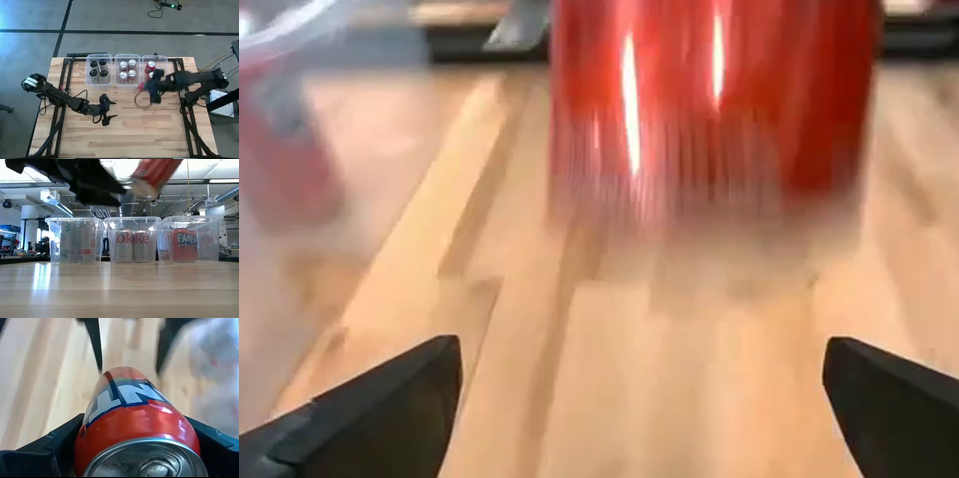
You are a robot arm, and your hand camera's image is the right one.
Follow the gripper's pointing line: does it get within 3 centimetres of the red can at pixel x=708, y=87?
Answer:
no
